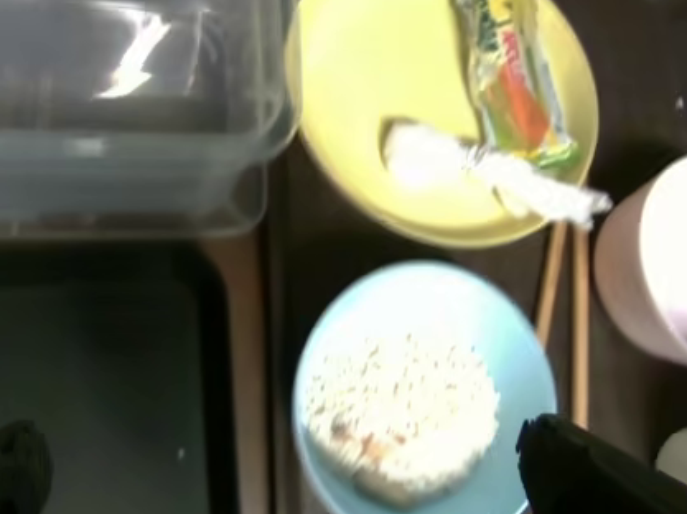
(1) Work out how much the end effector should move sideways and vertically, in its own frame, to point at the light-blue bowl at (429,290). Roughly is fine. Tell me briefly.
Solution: Move 7 cm to the right and 6 cm down.
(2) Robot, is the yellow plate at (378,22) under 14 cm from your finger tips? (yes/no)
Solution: No.
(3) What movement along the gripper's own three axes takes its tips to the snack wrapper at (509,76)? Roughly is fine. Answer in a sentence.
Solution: In the tool frame, the snack wrapper at (509,76) is offset from the fingertips by 13 cm to the right, 3 cm up and 25 cm forward.
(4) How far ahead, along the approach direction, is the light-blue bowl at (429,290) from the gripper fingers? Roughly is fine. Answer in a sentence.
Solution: The light-blue bowl lies ahead of the gripper tips, along the gripper axis, by 15 cm.
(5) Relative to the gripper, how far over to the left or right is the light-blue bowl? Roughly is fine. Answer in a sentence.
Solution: The off-center distance of the light-blue bowl from the gripper centerline is 7 cm to the right.
